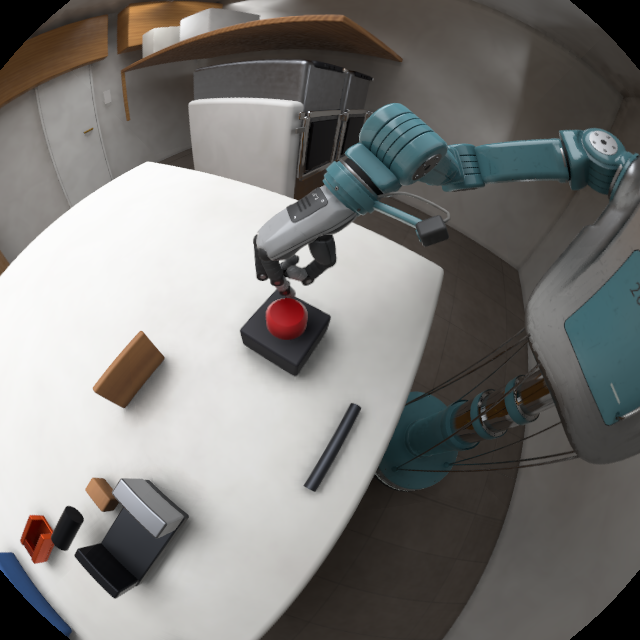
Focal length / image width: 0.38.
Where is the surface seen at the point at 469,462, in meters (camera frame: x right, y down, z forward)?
(0.880, 0.838, 1.079)

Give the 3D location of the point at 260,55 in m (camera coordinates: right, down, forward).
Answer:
(-0.763, -3.393, 1.732)

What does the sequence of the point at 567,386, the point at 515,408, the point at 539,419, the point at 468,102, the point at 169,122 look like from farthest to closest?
the point at 169,122 → the point at 468,102 → the point at 539,419 → the point at 515,408 → the point at 567,386

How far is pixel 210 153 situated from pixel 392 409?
235.8 cm

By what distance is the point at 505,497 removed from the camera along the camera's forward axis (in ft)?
3.070

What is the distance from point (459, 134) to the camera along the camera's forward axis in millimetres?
1690

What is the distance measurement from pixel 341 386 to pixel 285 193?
178.8 cm

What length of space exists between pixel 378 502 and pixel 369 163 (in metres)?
1.304

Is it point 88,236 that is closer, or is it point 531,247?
point 88,236

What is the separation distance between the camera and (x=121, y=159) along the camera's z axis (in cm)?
214.3

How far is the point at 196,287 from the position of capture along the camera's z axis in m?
0.375

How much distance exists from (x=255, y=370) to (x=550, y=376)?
47.2 centimetres

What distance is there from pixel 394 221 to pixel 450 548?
2730mm

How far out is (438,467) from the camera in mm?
827

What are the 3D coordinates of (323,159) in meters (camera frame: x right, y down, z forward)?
(0.030, -1.386, 1.799)

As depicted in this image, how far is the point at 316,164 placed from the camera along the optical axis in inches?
69.04

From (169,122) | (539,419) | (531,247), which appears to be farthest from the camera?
(169,122)

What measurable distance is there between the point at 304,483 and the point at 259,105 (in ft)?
6.392

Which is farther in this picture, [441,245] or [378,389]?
[441,245]

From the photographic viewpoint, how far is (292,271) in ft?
0.891

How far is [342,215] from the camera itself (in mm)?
218

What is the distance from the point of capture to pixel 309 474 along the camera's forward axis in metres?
0.249

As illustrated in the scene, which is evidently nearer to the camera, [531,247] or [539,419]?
[539,419]
